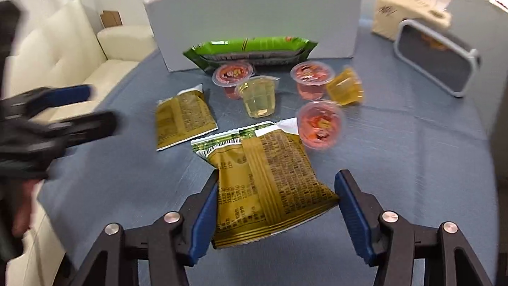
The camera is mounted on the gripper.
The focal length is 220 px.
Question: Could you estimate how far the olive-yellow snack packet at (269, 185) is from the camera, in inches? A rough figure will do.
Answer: 4 inches

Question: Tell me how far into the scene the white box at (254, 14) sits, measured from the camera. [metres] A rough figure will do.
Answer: 0.25 metres

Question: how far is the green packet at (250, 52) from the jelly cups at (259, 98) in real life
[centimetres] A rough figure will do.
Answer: 6 centimetres

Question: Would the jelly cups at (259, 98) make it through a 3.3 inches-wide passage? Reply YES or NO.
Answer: YES

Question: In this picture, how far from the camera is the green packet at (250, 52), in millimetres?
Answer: 234 millimetres

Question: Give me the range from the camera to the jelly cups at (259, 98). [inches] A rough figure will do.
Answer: 9 inches

